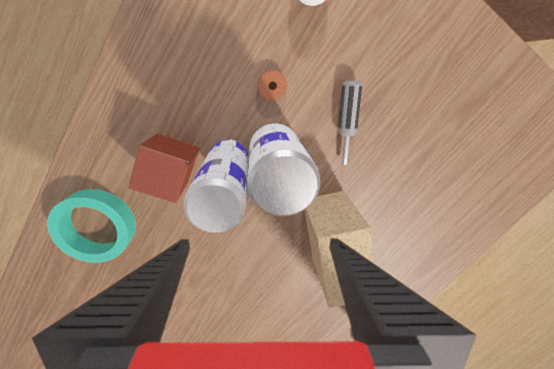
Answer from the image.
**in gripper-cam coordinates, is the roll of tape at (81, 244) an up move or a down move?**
Should be down.

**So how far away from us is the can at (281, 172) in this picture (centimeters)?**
Looks like 21.7 cm.

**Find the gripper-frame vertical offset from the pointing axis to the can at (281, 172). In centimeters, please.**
Approximately 0.7 cm up.

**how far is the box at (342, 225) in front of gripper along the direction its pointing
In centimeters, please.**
13.1 cm.

